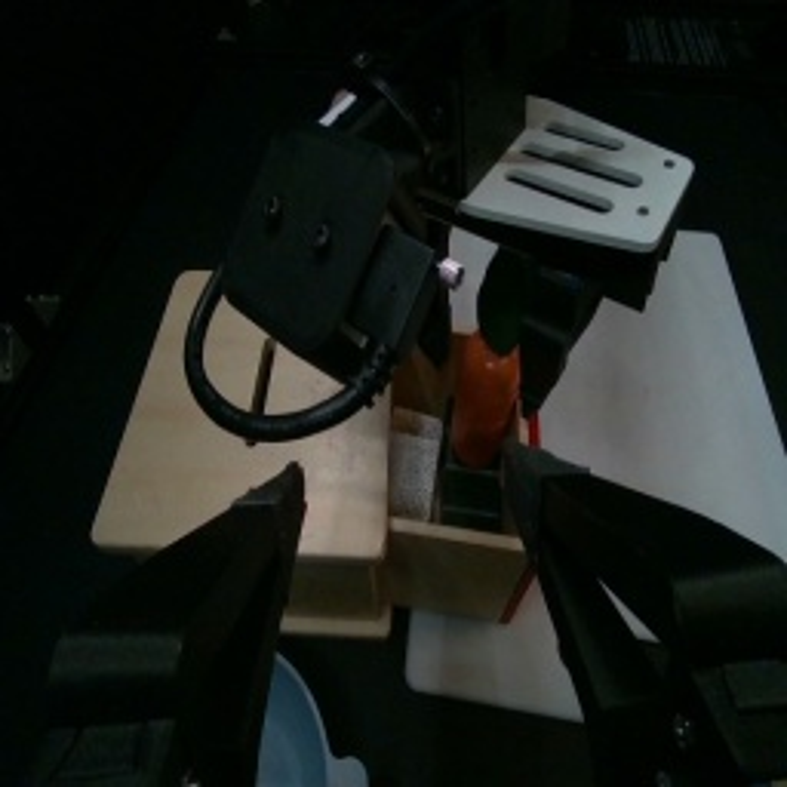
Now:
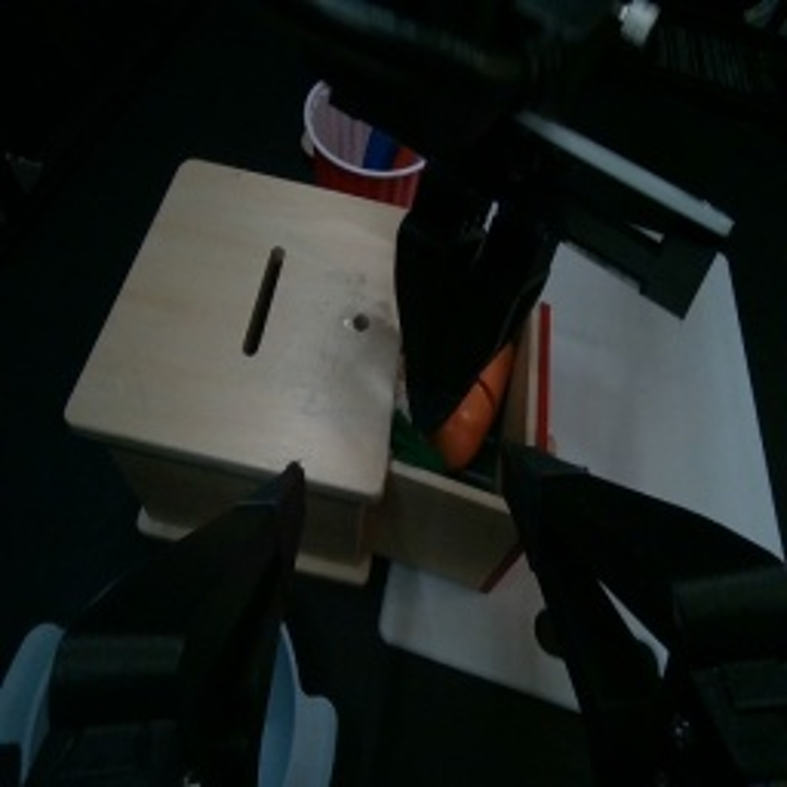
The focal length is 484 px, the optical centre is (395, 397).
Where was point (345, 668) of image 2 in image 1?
[377, 722]
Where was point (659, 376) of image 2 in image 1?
[661, 372]
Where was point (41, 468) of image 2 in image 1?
[81, 580]
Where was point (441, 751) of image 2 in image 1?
out of view
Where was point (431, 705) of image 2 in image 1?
[464, 745]
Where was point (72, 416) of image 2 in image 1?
[98, 537]
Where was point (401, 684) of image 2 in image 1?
[432, 728]
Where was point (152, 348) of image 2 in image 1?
[163, 459]
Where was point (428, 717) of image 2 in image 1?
[462, 758]
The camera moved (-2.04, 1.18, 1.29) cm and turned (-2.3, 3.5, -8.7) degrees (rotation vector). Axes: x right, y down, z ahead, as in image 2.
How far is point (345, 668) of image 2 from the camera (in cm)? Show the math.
In image 1: (377, 722)
Lens distortion: small, but non-square pixels can throw off triangulation
Depth ≈ 27.4 cm
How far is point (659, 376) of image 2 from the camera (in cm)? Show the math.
In image 1: (661, 372)
Lens distortion: small
Corrected for the turn = (661, 372) rotated by (2.3, -3.5, 8.7) degrees = (626, 391)
Shift in x = 626 - 659 = -33 px
Pixels from centre = 626 - 395 = 231 px
Depth = (focal length × move right - pixels from centre × move ahead) / shift = (484 × (-2.04) - 231 × 1.29) / (-33) = (-987.36 - 297.99) / (-33) = -1285.35 / (-33) = 38.9 cm
